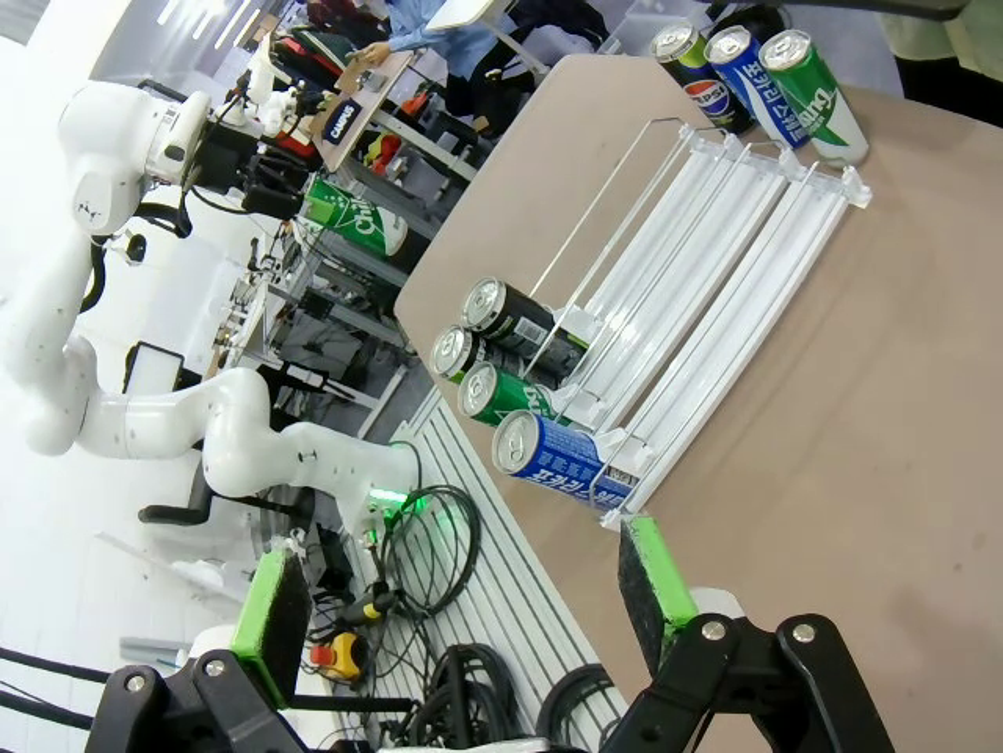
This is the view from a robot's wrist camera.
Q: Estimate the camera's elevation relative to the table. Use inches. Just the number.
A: 17
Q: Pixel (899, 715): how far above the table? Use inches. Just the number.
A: 0
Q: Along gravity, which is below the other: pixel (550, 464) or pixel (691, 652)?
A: pixel (550, 464)
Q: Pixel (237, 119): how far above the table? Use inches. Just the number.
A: 17
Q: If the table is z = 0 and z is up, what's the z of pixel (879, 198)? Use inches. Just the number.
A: 0
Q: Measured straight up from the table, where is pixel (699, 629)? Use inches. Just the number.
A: 13
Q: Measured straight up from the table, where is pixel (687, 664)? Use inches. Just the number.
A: 13
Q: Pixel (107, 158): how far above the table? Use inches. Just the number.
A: 21
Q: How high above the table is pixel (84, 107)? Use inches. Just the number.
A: 23
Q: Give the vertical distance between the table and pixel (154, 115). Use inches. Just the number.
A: 20
